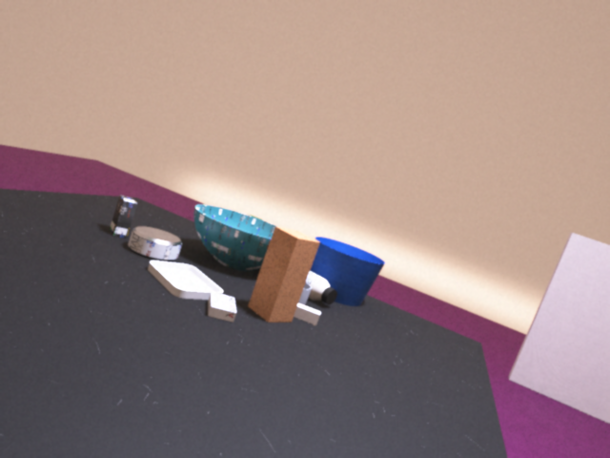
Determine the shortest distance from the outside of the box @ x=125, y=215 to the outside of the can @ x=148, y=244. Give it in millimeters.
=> Roughly 28 mm
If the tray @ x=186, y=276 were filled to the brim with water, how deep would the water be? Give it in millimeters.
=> Roughly 9 mm
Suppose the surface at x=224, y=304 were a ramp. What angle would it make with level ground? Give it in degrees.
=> Roughly 2 deg
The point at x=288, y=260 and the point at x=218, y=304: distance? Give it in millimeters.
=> Roughly 114 mm
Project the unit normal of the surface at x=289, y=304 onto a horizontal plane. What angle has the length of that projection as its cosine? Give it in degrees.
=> Roughly 0 deg
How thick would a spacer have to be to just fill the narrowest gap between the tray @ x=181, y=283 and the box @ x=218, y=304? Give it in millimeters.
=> Roughly 5 mm
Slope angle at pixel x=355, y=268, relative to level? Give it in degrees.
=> Roughly 81 deg
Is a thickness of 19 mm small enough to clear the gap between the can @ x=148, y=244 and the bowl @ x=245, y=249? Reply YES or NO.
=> YES
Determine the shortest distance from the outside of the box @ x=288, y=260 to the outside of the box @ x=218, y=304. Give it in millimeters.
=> Roughly 34 mm
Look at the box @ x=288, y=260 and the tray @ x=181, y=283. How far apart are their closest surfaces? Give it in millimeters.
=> Roughly 43 mm
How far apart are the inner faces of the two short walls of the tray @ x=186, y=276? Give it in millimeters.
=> Roughly 108 mm
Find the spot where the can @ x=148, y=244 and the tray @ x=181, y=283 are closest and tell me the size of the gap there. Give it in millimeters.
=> Roughly 33 mm
